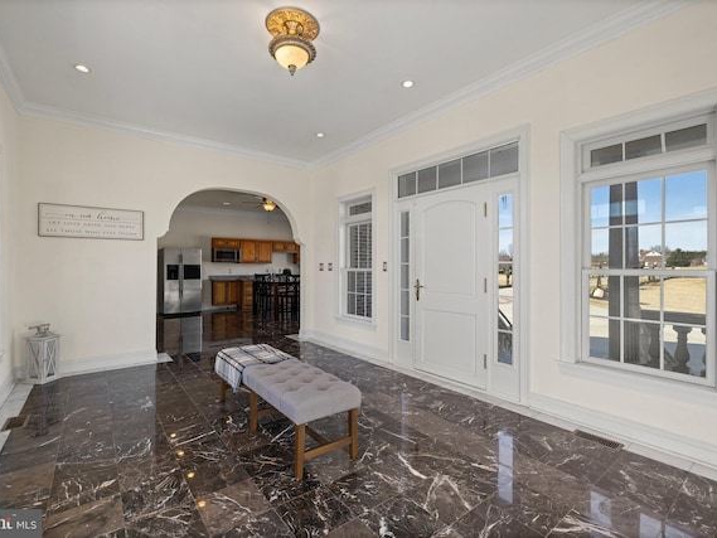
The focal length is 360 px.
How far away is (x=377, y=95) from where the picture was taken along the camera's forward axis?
3.78m

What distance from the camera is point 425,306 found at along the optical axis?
4216 mm

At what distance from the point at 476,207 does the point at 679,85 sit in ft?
5.55

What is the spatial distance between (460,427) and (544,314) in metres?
1.22

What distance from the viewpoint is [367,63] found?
125 inches

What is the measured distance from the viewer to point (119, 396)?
3463 mm

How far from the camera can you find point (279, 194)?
591cm

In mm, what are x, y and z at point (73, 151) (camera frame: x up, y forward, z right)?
(1397, 4237, -3396)

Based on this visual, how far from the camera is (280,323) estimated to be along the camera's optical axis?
7.84m

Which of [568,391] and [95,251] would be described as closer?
[568,391]

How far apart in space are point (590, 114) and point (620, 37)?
0.53m

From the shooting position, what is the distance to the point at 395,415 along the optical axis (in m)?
3.06

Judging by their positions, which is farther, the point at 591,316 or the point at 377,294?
the point at 377,294

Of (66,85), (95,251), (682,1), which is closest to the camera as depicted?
(682,1)

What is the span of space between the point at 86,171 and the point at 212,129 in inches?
62.1

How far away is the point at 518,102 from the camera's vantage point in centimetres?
328

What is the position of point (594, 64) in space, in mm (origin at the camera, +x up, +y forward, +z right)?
(1600, 2792, 1849)

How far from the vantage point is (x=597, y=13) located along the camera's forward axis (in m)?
2.55

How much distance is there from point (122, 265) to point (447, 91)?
4.43 metres

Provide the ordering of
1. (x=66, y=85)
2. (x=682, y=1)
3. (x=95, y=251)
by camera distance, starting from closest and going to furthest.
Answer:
(x=682, y=1) → (x=66, y=85) → (x=95, y=251)

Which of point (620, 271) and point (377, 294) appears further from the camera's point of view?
point (377, 294)

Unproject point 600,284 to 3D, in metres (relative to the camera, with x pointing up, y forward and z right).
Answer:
(-0.12, 2.89, 1.96)

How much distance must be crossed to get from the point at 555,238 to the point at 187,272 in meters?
8.70
